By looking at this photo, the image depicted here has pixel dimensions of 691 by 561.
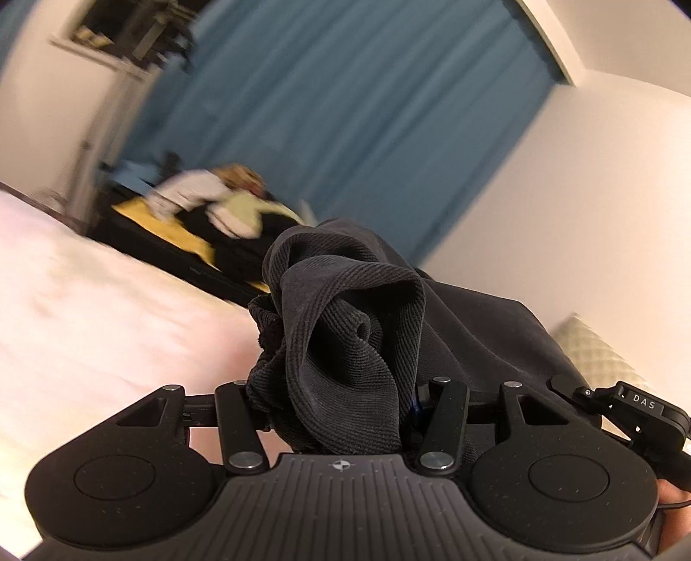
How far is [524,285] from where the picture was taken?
1318 mm

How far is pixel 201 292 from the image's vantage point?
53.3 cm

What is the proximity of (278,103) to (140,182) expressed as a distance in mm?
642

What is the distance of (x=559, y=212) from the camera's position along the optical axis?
126.0 centimetres

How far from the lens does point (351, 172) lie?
57.33 inches

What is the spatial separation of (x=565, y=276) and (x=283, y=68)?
147.4 cm

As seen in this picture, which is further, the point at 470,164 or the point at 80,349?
the point at 470,164

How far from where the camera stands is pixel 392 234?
172.9 cm

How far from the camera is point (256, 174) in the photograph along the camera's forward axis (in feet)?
4.34

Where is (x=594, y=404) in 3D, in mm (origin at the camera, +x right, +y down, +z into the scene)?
(274, 124, 254)

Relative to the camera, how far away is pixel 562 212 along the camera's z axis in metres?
1.25

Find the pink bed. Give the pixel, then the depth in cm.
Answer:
(86, 323), 30.1 cm

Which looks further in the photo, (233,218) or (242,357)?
(233,218)

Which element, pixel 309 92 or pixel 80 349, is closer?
pixel 80 349

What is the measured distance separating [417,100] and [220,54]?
0.90m

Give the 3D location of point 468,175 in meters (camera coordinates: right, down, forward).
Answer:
(0.715, -0.636, 1.638)

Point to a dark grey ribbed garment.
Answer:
[345,336]

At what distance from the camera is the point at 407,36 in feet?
3.67

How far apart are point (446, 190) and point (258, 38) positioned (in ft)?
4.02
